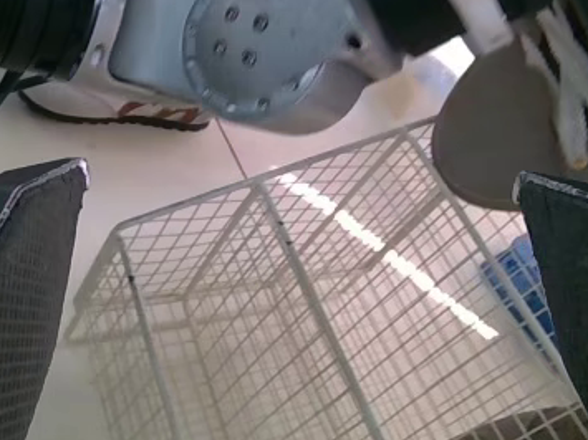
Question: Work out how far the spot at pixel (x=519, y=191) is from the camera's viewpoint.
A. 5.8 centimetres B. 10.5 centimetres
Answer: B.

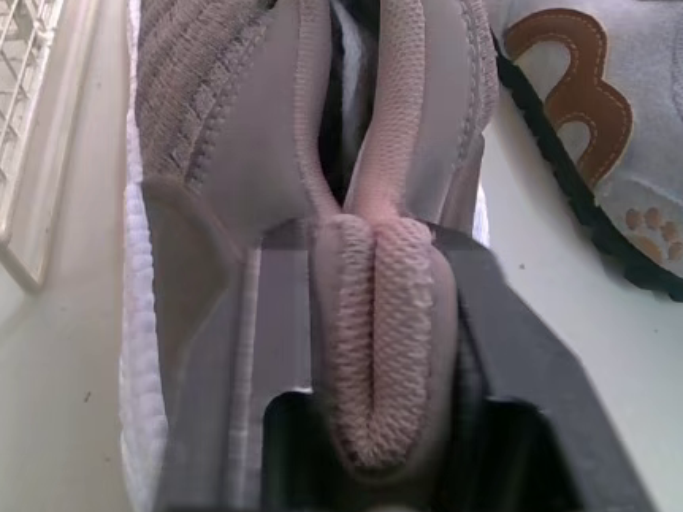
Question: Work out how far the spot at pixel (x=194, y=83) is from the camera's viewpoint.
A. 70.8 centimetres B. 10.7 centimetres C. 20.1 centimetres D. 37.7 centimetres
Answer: B.

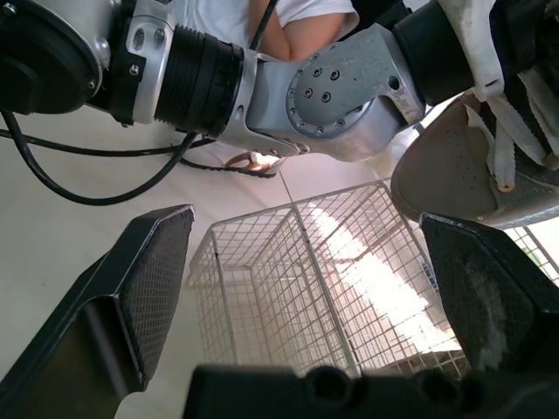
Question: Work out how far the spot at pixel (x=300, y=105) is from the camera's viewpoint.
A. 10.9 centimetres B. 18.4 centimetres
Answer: B.

